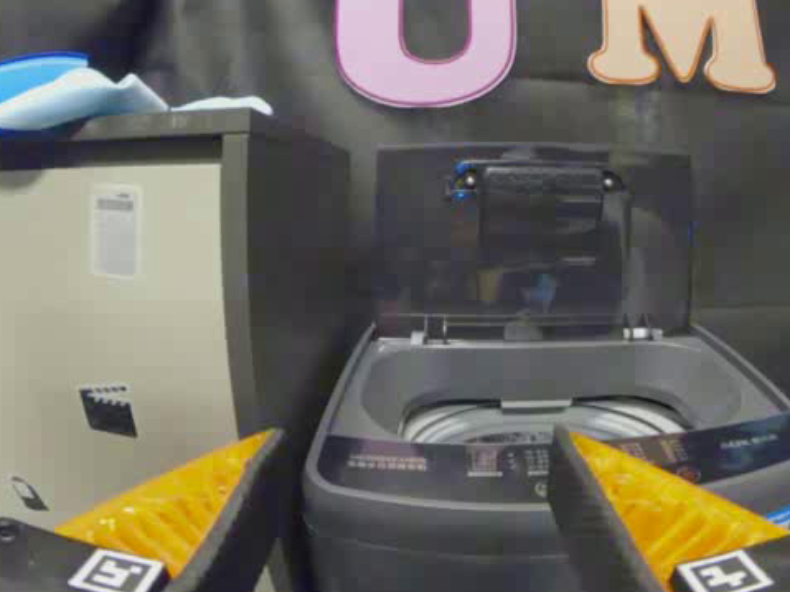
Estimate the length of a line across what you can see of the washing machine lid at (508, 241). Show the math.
Actual span ≈ 34.0 cm
Edges: (376, 241), (690, 241)
Span in the image = 690 − 376 = 314 px
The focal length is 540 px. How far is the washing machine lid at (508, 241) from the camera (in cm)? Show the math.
Depth = focal length × actual span / span in the image = 540 × 34.0 / 314 = 58.5 cm
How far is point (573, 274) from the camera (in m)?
0.556
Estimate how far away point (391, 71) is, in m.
0.737
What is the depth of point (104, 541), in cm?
7.0
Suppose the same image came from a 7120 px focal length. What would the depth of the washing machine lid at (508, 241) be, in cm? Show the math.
Depth = focal length × actual span / span in the image = 7120 × 34.0 / 314 = 771.0 cm
